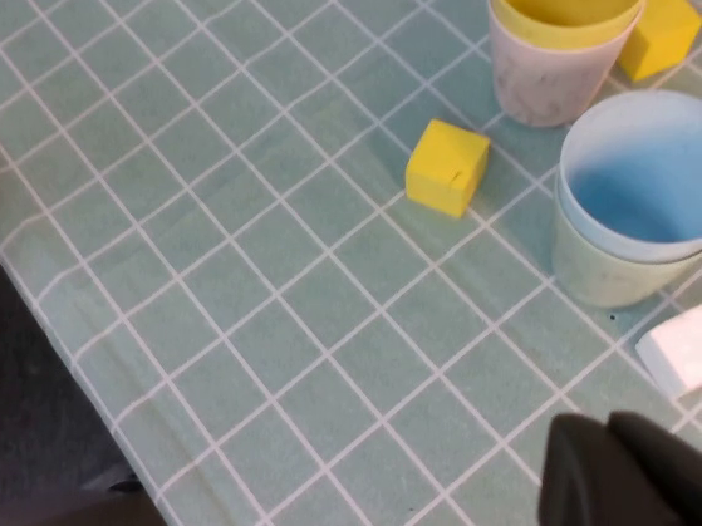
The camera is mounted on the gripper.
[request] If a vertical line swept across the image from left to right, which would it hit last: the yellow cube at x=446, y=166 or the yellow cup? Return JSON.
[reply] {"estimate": "the yellow cup"}
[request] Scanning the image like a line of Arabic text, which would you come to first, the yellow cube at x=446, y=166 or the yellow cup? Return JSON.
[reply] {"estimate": "the yellow cup"}
